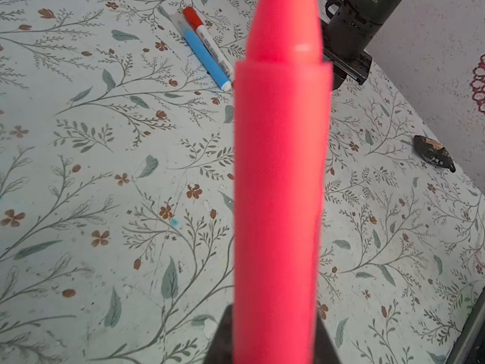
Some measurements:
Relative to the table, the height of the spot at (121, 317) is 0.0cm.
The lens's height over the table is 29.0cm.
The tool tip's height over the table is 19.7cm.
